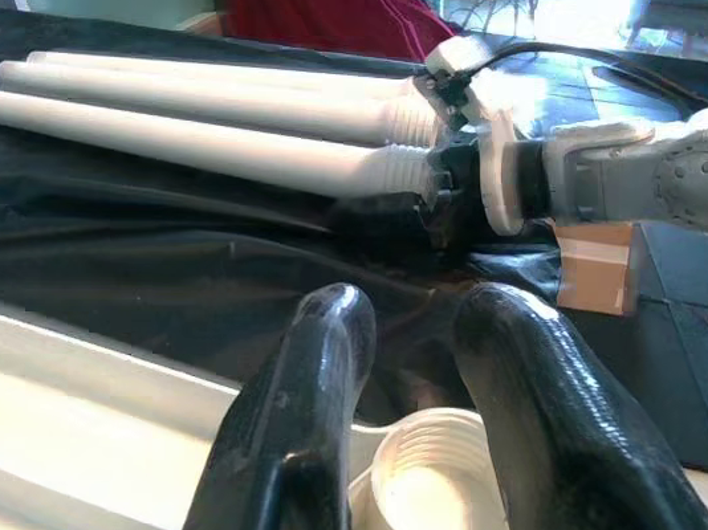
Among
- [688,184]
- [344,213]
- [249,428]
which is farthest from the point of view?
[344,213]

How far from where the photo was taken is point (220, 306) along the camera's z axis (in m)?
0.295

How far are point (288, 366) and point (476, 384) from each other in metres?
0.035

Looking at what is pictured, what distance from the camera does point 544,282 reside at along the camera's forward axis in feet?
1.042

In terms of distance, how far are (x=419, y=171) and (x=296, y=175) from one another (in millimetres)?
93

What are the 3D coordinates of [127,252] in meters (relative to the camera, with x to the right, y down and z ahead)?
(-0.136, -0.008, 0.328)

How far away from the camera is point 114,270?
12.41 inches

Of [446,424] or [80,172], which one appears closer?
[446,424]

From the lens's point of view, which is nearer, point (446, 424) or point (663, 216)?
point (446, 424)

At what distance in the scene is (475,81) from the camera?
1.056ft

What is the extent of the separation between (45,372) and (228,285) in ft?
0.326

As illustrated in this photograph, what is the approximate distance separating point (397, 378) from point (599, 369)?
191 millimetres

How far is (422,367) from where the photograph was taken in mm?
260

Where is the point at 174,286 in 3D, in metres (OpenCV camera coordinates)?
(-0.101, 0.012, 0.306)

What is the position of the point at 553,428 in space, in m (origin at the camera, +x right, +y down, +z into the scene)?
(0.023, 0.019, 0.063)

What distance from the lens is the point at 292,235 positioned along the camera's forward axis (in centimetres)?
34.6

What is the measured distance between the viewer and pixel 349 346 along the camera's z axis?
0.272 ft

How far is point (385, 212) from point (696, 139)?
0.174 m

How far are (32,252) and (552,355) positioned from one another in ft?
1.102

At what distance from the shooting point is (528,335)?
0.076 meters

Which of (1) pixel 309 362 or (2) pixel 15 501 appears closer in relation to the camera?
(1) pixel 309 362

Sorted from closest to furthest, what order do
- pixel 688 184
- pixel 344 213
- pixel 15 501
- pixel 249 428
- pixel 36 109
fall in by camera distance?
pixel 249 428
pixel 15 501
pixel 688 184
pixel 344 213
pixel 36 109

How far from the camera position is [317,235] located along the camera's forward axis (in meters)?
0.347
